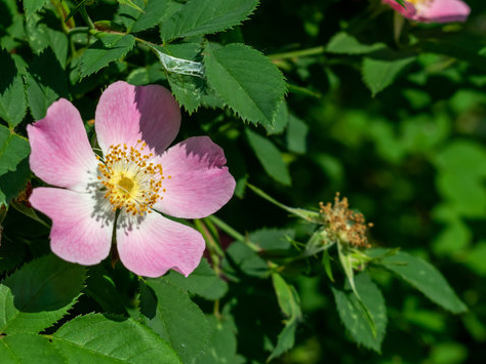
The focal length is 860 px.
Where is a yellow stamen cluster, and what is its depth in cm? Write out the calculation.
Position in the image: (131, 178)
Edge pixels: (115, 146), (148, 211)
Size in the image = √((148 − 115)² + (211 − 146)²) = 73 px
Physical size ≈ 1.8 cm
Depth = focal length × physical size / size in the image = 860 × 1.8 / 73 = 21.2 cm
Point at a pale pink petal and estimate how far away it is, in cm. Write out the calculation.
Position in the image: (62, 148)
Edge pixels: (50, 106), (73, 189)
Size in the image = √((73 − 50)² + (189 − 106)²) = 86 px
Physical size ≈ 1.9 cm
Depth = focal length × physical size / size in the image = 860 × 1.9 / 86 = 19.0 cm
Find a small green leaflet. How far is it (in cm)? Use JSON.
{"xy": [36, 295], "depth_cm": 18.9}
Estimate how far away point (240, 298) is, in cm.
24.4
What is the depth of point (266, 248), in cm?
24.7
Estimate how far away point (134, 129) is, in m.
0.204
